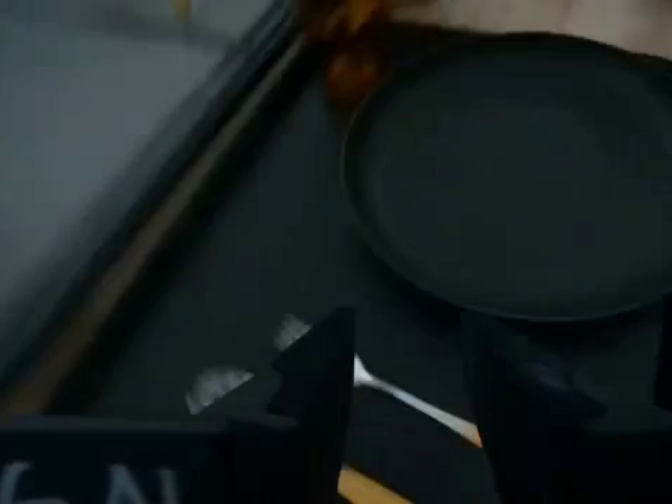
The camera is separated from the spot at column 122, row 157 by 15.2 inches.
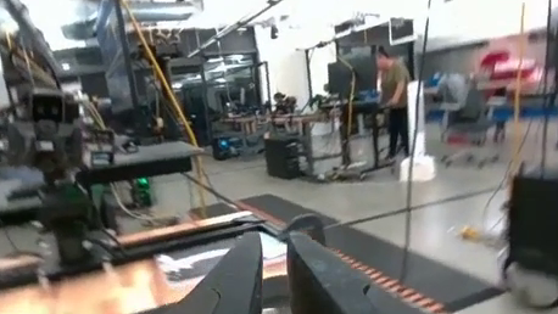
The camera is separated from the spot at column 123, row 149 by 53.1 inches.
